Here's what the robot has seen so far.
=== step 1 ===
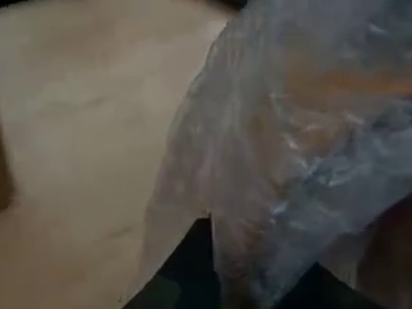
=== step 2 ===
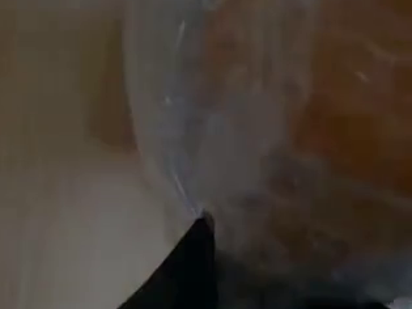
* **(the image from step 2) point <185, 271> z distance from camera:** 2.9 in
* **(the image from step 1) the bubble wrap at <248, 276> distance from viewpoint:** 3.2 in
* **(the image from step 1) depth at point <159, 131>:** 14.8 in
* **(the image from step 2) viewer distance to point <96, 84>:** 6.0 in
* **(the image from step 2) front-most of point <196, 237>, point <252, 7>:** point <196, 237>
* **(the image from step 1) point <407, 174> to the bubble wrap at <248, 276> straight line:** 1.3 in
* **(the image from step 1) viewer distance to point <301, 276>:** 2.9 in
